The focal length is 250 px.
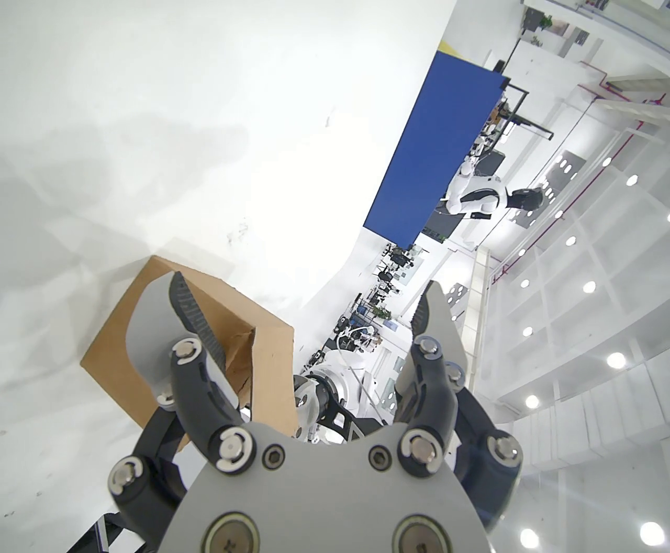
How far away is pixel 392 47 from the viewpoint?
0.256 m

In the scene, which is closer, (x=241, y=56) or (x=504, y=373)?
(x=241, y=56)

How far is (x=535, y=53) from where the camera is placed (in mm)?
4898

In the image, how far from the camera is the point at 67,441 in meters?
0.158

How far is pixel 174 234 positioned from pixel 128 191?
4.0cm

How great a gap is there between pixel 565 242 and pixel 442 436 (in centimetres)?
817.4

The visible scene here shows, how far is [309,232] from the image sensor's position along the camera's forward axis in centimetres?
34.2

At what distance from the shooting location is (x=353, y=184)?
389mm

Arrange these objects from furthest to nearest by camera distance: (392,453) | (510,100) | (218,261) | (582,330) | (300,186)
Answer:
(582,330)
(510,100)
(300,186)
(218,261)
(392,453)

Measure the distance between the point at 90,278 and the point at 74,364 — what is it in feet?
0.193

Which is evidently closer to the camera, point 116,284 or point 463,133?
point 116,284

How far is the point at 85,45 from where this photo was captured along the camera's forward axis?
2.87 inches

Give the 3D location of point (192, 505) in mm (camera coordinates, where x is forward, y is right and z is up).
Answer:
(50, -29, -48)

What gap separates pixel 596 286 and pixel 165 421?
721.7 centimetres

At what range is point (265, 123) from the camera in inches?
6.59

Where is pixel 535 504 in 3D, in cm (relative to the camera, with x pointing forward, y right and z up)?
(372.2, 348.3, -368.9)

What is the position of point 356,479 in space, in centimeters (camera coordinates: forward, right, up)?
(5.5, 0.7, -4.4)

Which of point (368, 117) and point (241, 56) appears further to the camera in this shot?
point (368, 117)

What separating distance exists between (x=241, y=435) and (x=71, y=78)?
0.127 m

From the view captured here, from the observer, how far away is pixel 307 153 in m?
0.233

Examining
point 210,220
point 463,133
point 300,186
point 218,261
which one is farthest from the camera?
point 463,133

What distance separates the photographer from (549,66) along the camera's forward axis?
4.934 m

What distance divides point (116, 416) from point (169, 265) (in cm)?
14.9
